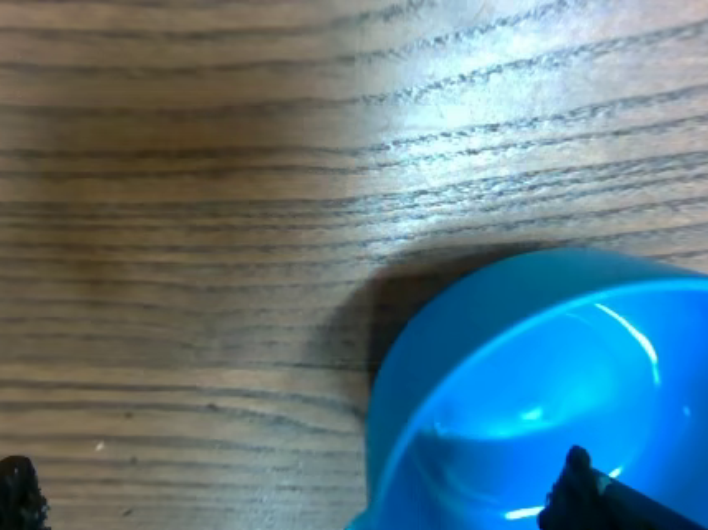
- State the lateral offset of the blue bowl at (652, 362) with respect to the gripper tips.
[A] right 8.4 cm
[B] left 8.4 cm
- [A] right 8.4 cm
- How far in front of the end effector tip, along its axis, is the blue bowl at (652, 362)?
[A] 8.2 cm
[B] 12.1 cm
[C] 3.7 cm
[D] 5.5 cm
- [C] 3.7 cm
